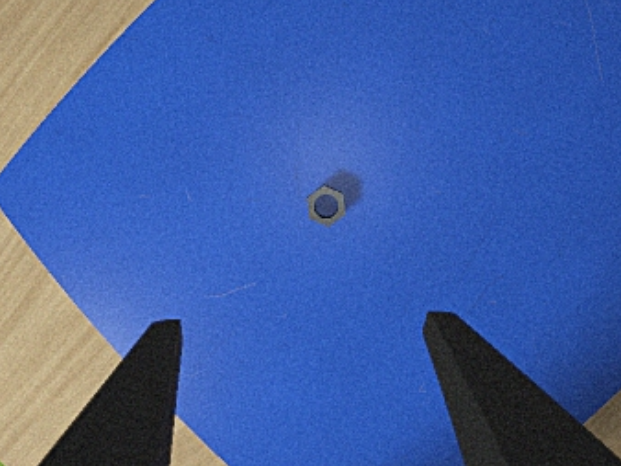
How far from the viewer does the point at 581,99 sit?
259 millimetres

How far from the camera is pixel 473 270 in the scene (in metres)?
0.278

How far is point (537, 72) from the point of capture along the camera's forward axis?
258 millimetres

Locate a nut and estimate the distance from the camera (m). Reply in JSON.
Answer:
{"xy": [320, 217], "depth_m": 0.267}

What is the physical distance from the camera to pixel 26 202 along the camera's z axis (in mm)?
284

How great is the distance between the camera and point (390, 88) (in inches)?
10.39

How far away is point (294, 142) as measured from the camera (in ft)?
0.889

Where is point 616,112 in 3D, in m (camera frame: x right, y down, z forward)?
(0.187, -0.066, 0.259)

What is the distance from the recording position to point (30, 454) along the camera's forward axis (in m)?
0.319

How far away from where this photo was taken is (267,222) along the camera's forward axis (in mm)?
279
